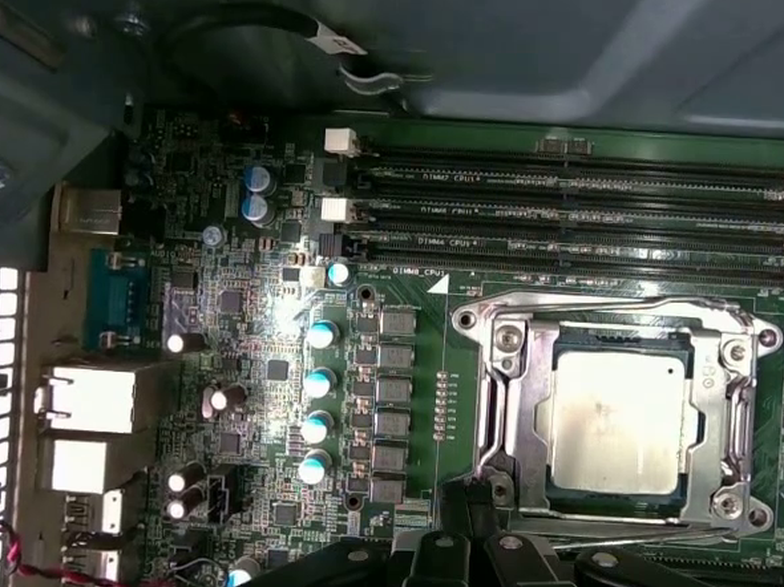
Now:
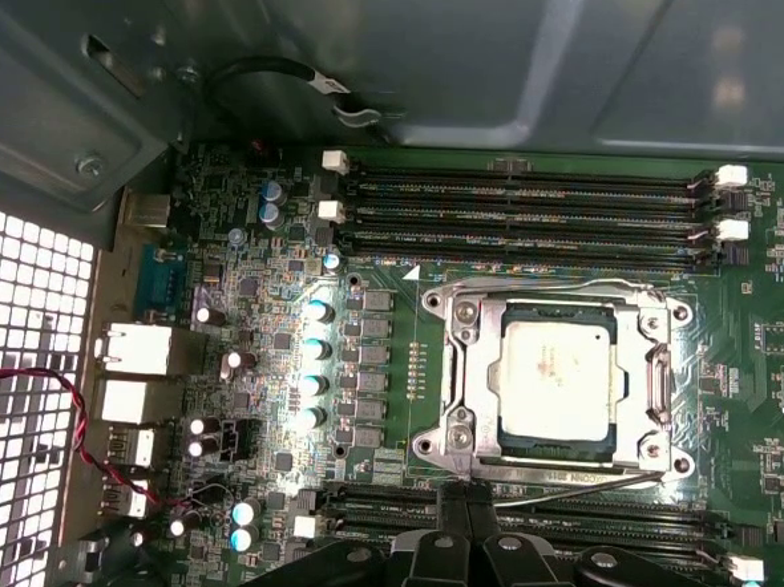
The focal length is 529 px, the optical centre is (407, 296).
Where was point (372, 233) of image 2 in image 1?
[388, 232]
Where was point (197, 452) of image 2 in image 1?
[178, 513]
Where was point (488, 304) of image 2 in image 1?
[536, 329]
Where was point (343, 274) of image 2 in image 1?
[352, 285]
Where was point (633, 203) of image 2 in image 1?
[719, 200]
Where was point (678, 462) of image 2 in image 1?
[753, 514]
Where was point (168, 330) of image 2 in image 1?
[130, 375]
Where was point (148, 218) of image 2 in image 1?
[92, 222]
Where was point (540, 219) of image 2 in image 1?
[601, 218]
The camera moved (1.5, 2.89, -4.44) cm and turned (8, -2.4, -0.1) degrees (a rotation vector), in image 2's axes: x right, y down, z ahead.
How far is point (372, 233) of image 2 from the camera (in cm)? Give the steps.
Same point in image 1: (388, 232)
Lens distortion: small
With the camera's turn undone = (388, 232) rotated by (-8, 2.4, 0.1) degrees = (410, 306)
Parallax in y = 306 - 233 = 73 px
Pixels from centre = 306 - 296 = 10 px
Depth = (focal length · move down - pixels from centre · move ahead) / parallax = (529 · 2.89 - 10 · (-4.44)) / 73 = (1528.81 - (-44.4)) / 73 = 1573.21 / 73 = 21.6 cm
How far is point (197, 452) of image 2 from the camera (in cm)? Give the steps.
Same point in image 1: (178, 513)
Lens distortion: small
With the camera's turn undone = (178, 513) rotated by (-8, 2.4, 0.1) degrees = (188, 600)
Parallax in y = 600 - 452 = 148 px
Pixels from centre = 600 - 296 = 304 px
Depth = (focal length · move down - pixels from centre · move ahead) / parallax = (529 · 2.89 - 304 · (-4.44)) / 148 = (1528.81 - (-1349.76)) / 148 = 2878.57 / 148 = 19.4 cm
